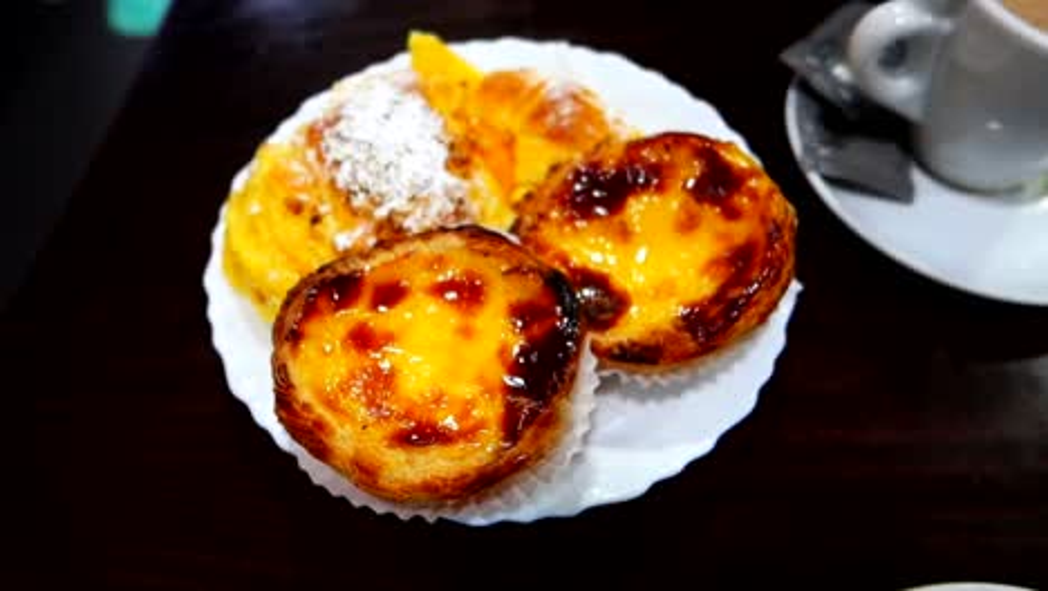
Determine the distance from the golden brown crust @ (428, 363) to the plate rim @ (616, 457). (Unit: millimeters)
58mm

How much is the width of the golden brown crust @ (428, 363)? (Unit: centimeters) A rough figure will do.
8cm

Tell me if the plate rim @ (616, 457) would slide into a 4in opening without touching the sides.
no

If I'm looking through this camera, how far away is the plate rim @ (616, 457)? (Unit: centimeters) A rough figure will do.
39cm

